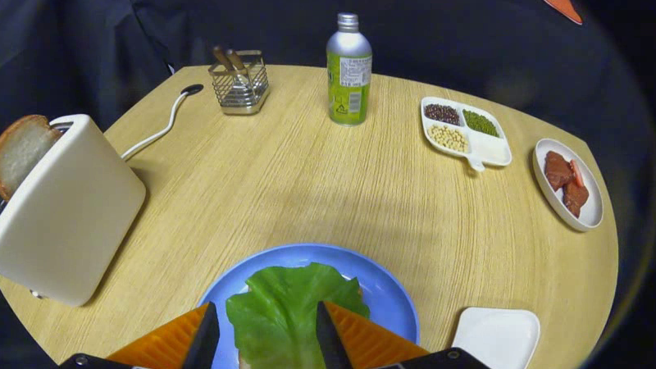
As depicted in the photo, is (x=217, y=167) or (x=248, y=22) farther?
(x=248, y=22)

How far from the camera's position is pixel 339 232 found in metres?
0.298

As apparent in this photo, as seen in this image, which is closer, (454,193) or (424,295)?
(424,295)

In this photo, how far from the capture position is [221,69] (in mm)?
384

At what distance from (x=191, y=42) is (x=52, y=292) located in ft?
3.120

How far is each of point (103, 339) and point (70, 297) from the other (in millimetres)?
70

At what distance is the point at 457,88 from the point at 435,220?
0.468 metres

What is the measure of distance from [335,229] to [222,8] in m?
0.785

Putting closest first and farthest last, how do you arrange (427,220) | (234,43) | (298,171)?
(427,220) < (298,171) < (234,43)

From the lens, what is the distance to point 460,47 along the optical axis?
489 millimetres

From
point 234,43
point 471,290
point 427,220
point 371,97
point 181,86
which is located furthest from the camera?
point 234,43

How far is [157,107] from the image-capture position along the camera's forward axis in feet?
1.609

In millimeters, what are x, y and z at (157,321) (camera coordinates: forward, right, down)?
(204, -171, 168)

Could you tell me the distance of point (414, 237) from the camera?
295 mm

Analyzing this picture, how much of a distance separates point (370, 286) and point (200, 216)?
0.723 ft

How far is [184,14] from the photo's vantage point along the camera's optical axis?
63.8 cm

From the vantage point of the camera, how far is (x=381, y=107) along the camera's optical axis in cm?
46.8

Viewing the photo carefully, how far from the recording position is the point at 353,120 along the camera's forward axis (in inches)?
16.43

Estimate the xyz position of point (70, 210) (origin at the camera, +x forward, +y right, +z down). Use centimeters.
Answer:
(17.6, -25.5, 2.7)

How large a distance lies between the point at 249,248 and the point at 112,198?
179 millimetres

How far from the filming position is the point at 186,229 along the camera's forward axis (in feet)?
0.949

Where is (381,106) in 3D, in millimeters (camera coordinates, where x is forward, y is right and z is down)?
(469, 104, -163)

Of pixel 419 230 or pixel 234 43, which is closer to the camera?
pixel 419 230
